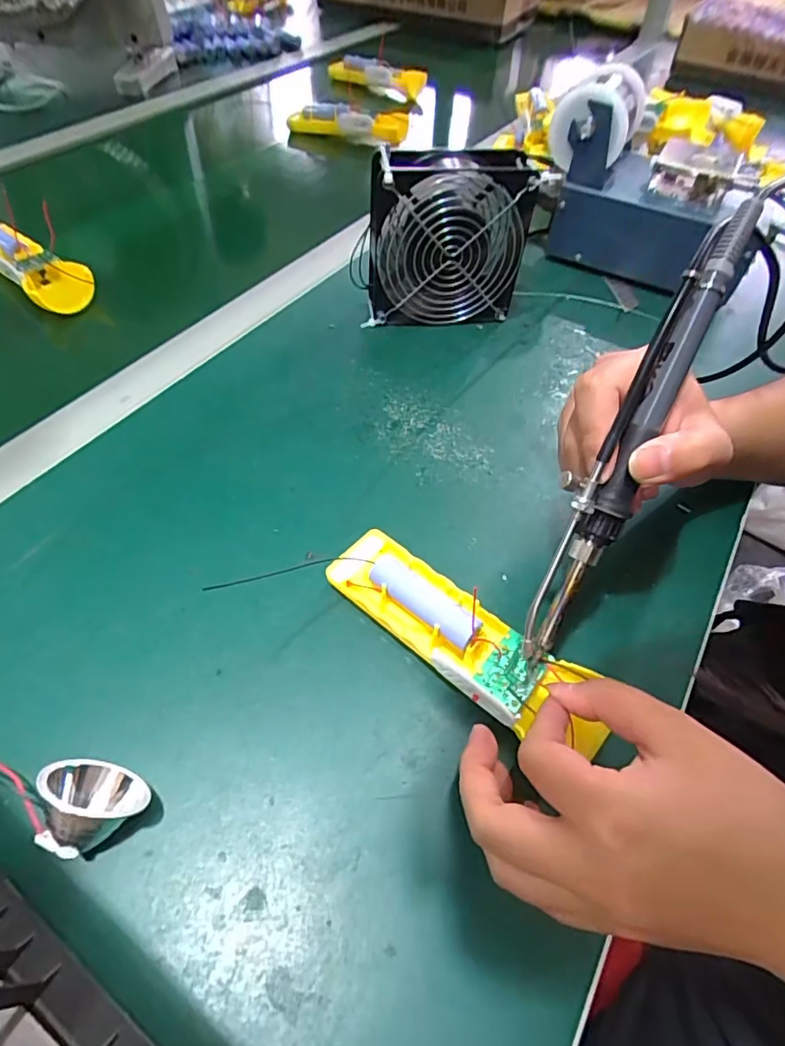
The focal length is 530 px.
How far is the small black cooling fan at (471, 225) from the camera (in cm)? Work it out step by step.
Edges: (370, 189), (553, 189)
Physical size parallel to the image plane: about 14.8 cm
Size in the image = 553 - 370 = 183 px
Distance = focal length * physical size / size in the image = 530 * 14.8 / 183 = 42.9 cm
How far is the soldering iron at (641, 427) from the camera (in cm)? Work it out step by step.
Edges: (750, 197), (529, 662)
Physical size parallel to the image plane: about 21.9 cm
Size in the image = sqrt((750 - 529)^2 + (662 - 197)^2) = 515 px
Distance = focal length * physical size / size in the image = 530 * 21.9 / 515 = 22.5 cm
